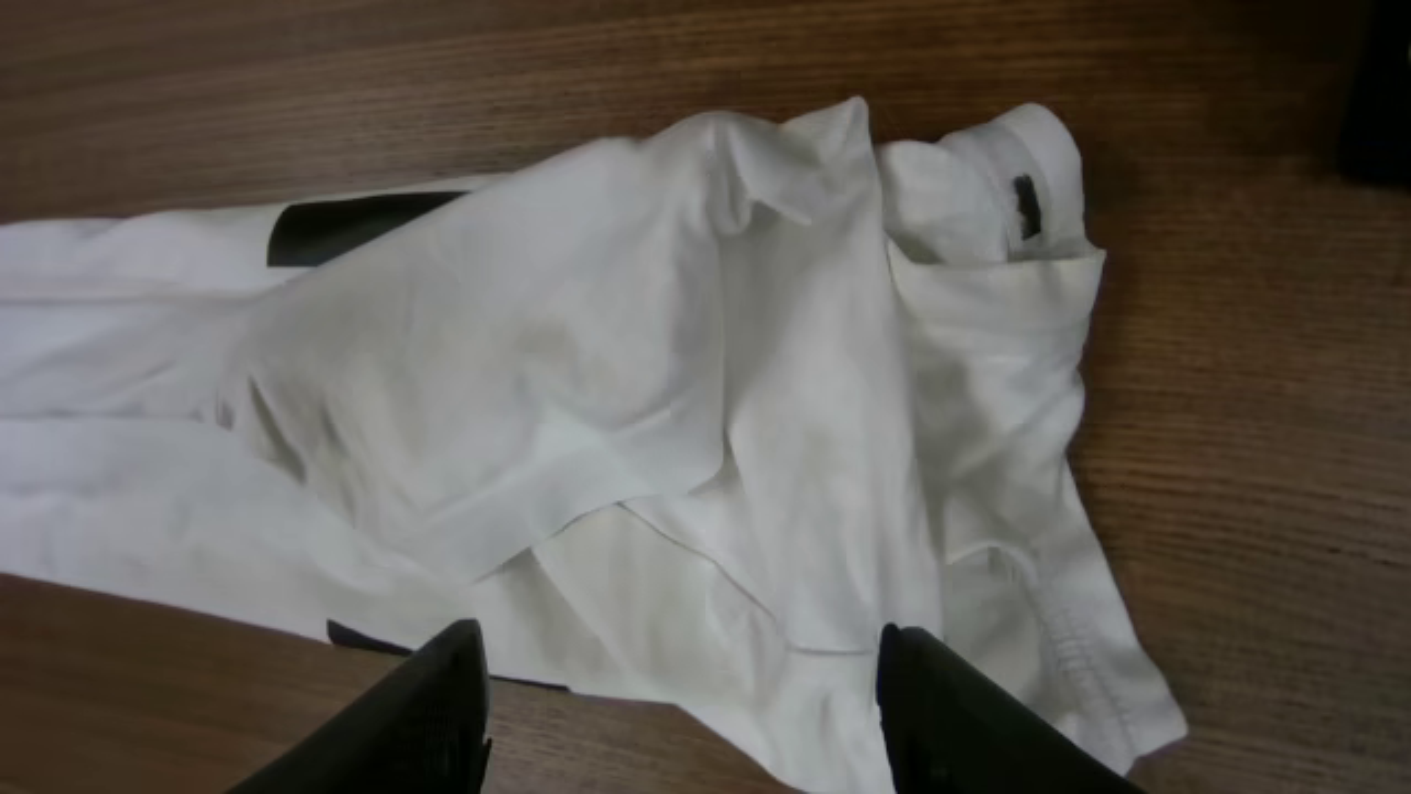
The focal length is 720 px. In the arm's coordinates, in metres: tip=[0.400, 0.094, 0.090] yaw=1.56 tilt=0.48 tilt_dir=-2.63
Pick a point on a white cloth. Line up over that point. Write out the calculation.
White cloth: pixel (649, 420)
Where the gripper would land: (773, 547)
Offset right in the picture ≈ -0.028 m
Offset up in the picture ≈ 0.028 m
Picture right, in the arm's axes = (cos(yaw), sin(yaw)) = (cos(1.56), sin(1.56)) = (0.011, 1.000)
Picture up, in the arm's axes = (-sin(yaw), cos(yaw)) = (-1.000, 0.011)
Move = offset right × picture right + offset up × picture up = -0.028 × (0.011, 1.000) + 0.028 × (-1.000, 0.011) = (-0.028, -0.028) m
New position = tip + move = (0.400, 0.094) + (-0.028, -0.028) = (0.372, 0.066) m
Distance to move = √((-0.028)² + (-0.028)²) = 0.040 m
Lined up before the move (within 0.02 m)? 0.040 ≥ 0.02, so no
